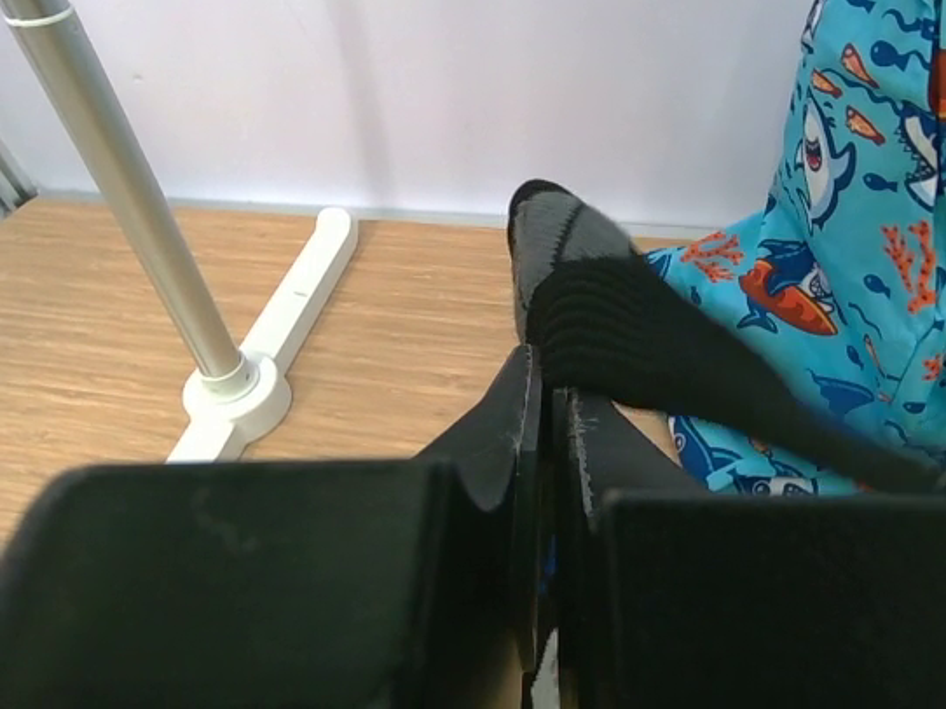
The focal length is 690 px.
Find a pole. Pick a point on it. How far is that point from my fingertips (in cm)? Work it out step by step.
Where the fingertips would meet: at (548, 371), depth ≈ 14.9 cm
Pole: at (37, 9), depth ≈ 25.4 cm
Ahead = object depth - fingertip depth = 25.4 - 14.9 = 10.5 cm
Right of the fingertips ≈ -19.4 cm
Down from the fingertips ≈ -12.3 cm
Distance = √(ahead² + right² + down²) = √(10.5² + (-19.4)² + (-12.3)²) = 25.3 cm
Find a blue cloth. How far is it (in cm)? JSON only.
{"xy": [920, 276], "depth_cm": 30.2}
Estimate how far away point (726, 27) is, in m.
0.45
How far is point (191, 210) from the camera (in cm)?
61.5
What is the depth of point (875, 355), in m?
0.35
